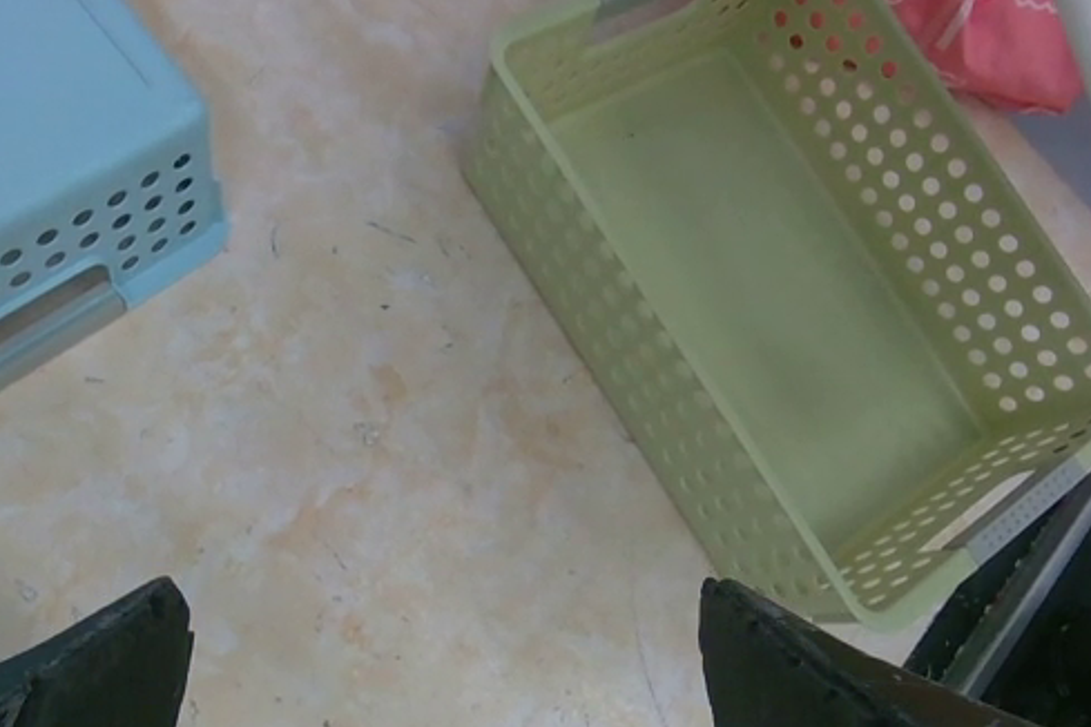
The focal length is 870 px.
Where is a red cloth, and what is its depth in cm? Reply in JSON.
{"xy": [980, 12], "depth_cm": 46.7}
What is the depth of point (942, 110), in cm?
41.7
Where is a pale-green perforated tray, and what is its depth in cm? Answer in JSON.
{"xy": [846, 351], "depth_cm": 46.9}
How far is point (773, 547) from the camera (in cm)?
36.4
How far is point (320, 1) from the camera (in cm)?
43.4
